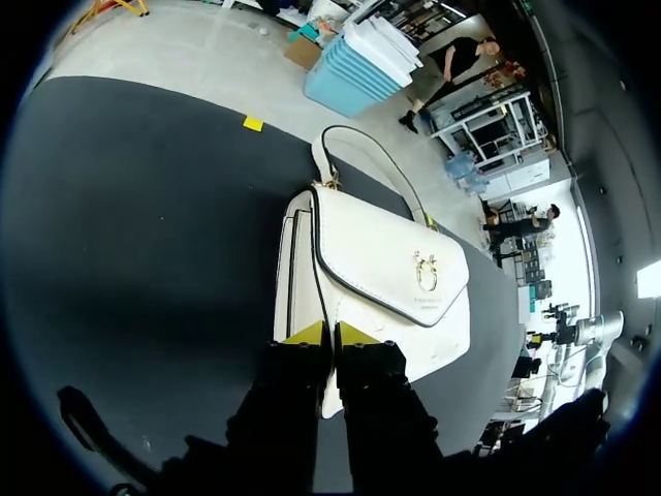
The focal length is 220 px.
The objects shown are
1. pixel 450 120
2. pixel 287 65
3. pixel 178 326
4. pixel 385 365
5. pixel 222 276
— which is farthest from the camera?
pixel 450 120

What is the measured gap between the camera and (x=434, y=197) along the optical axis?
2.30m

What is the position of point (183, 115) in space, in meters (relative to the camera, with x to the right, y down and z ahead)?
(-0.113, -0.101, 0.118)

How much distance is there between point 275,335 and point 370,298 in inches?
2.61

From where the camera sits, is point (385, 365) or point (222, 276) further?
point (222, 276)

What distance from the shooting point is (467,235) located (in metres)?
2.92

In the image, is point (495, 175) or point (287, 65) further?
point (495, 175)

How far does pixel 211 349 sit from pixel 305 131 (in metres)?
1.35

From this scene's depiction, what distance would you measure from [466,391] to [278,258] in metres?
0.47

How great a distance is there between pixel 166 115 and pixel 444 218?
8.917ft

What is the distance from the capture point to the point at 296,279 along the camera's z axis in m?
0.13

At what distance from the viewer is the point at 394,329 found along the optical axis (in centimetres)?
16.2

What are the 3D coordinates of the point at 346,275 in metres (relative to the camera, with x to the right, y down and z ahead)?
(0.009, 0.017, 0.125)

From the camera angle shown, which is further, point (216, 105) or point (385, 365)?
point (216, 105)

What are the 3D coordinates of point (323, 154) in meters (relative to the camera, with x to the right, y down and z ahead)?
(-0.006, -0.082, 0.185)

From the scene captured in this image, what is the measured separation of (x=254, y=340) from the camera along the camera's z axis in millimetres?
125

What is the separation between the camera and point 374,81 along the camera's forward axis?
3.661ft

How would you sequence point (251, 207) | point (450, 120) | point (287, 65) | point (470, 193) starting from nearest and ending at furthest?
point (251, 207), point (287, 65), point (450, 120), point (470, 193)

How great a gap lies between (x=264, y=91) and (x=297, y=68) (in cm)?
53.0

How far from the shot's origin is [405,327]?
170mm

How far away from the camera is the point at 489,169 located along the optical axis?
3498 millimetres

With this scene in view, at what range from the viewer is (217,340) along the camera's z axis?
11.1cm

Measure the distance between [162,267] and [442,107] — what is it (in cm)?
373.7
